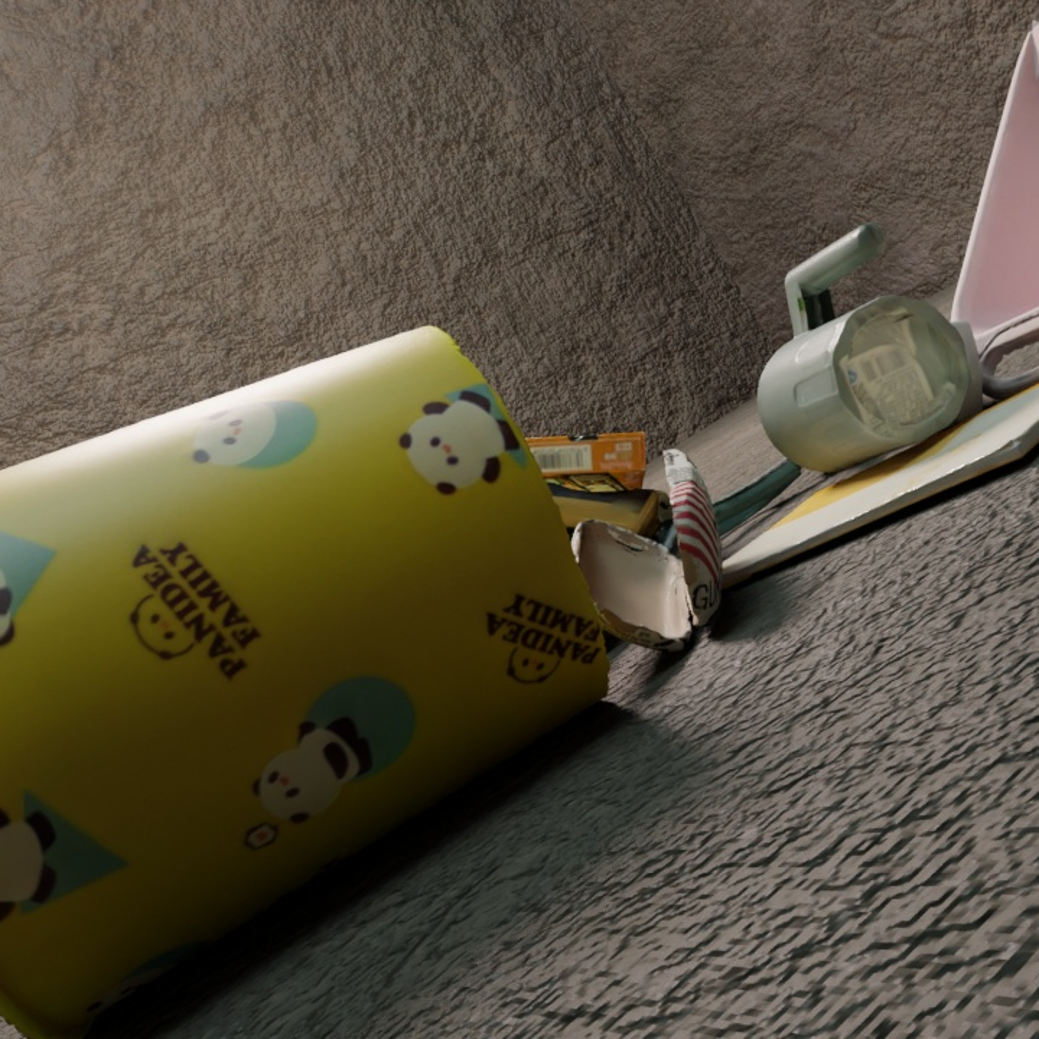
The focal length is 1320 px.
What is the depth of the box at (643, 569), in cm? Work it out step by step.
Edges: (667, 449), (667, 651)
Physical size ≈ 9.7 cm
Size in pixels = 651 − 449 = 202 px
Distance from the camera = focal length × physical size / size in pixels = 1320 × 9.7 / 202 = 63.4 cm
